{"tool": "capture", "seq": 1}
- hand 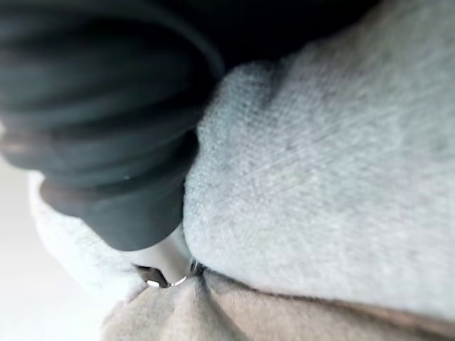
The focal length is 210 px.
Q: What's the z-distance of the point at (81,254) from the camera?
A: 9.3 centimeters
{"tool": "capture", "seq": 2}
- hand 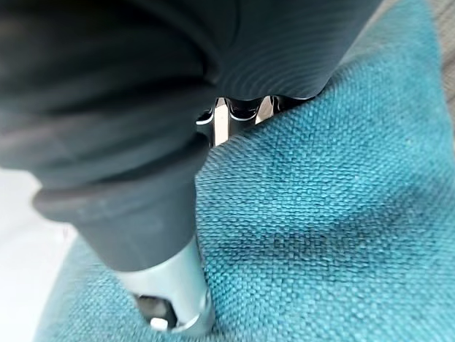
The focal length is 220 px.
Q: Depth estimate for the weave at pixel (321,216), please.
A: 9.6 centimeters
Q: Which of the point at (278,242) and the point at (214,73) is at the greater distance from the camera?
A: the point at (278,242)
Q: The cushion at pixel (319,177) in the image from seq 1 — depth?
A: 5.2 centimeters
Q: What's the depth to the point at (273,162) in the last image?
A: 10.0 centimeters
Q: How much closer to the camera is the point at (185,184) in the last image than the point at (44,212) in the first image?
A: 2.1 centimeters
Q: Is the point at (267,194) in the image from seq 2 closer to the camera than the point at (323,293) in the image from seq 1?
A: nope
